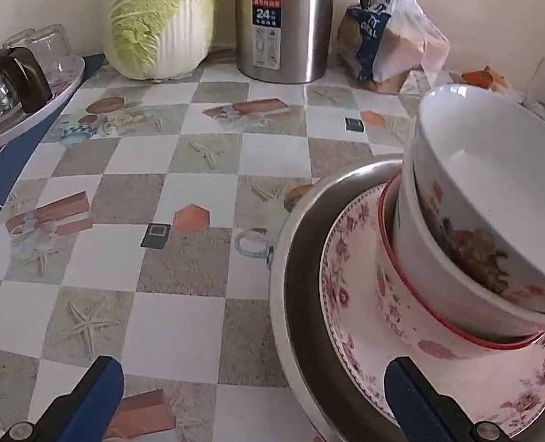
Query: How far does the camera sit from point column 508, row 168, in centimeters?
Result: 14.3 centimeters.
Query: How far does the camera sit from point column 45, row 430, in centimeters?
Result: 5.8 centimeters.
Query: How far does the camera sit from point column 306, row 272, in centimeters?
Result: 18.2 centimeters.
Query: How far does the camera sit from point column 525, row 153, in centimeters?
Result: 14.1 centimeters.
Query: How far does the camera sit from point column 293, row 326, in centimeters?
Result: 16.1 centimeters.
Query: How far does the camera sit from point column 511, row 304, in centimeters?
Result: 9.3 centimeters.
